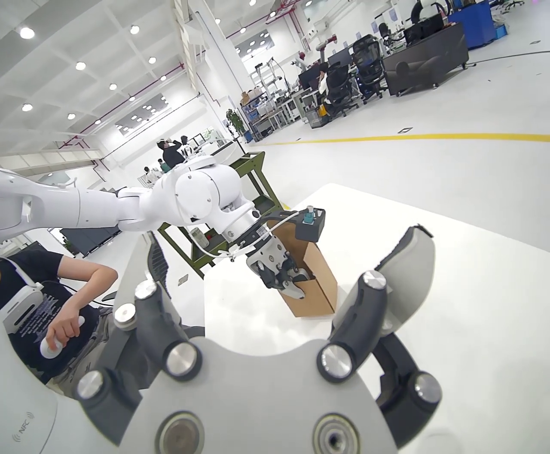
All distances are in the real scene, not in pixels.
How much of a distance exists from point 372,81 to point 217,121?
4.17 meters

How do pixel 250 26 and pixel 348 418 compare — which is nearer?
pixel 348 418

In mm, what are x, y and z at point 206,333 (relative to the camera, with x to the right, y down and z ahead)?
(-152, 292, 529)

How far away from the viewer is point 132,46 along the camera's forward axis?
4.52 metres

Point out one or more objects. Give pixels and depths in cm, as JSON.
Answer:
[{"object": "carton", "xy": [317, 274], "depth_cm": 34.8}]

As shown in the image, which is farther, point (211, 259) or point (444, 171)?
point (444, 171)

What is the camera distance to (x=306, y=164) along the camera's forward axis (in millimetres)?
2875

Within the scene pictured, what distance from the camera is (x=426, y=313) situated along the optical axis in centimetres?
29.7

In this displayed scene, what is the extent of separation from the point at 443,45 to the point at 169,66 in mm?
6545

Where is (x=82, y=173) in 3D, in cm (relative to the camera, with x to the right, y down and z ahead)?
(-480.7, -124.0, 527.5)

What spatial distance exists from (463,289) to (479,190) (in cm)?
126.7

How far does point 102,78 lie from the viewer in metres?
4.70

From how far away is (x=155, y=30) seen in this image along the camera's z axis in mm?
4682

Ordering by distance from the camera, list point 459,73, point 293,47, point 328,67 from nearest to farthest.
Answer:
point 459,73, point 328,67, point 293,47

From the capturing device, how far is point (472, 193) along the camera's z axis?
1100 millimetres

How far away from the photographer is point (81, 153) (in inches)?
208.13

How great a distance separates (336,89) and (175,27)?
464.9cm

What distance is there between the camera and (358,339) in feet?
0.21
